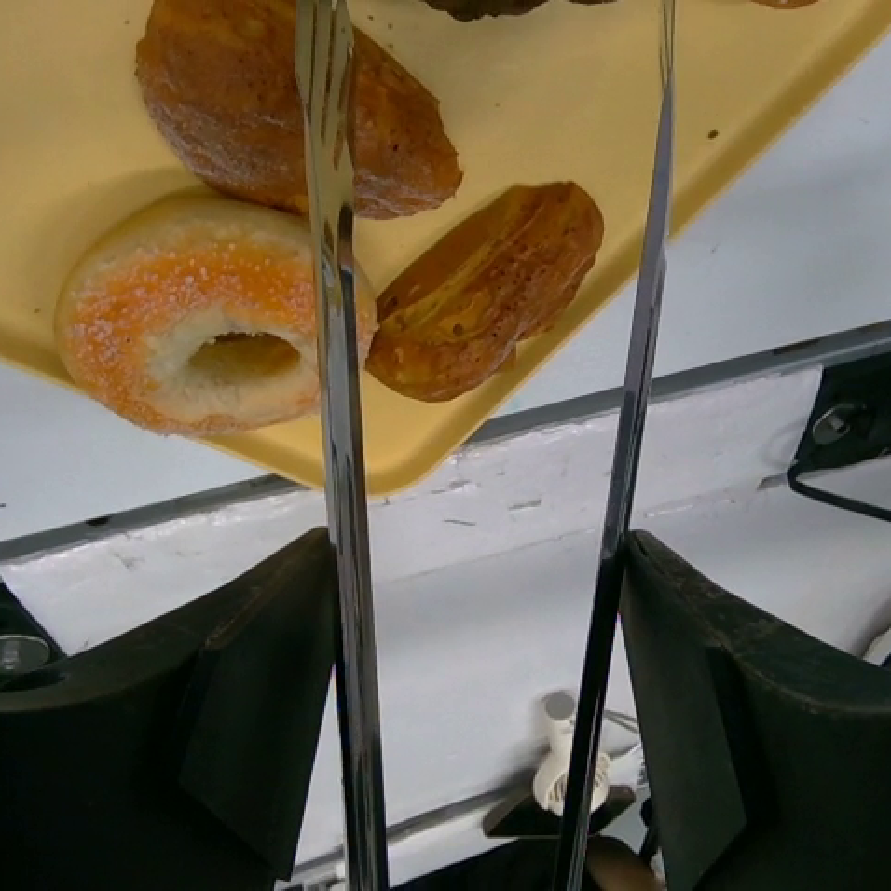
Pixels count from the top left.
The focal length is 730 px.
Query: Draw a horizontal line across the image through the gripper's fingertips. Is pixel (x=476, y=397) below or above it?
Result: above
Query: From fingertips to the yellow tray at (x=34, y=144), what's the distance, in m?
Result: 0.174 m
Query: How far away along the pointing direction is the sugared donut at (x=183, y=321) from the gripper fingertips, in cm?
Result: 8.6 cm
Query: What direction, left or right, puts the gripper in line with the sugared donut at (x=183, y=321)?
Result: left
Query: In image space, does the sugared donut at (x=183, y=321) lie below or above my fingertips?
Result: above
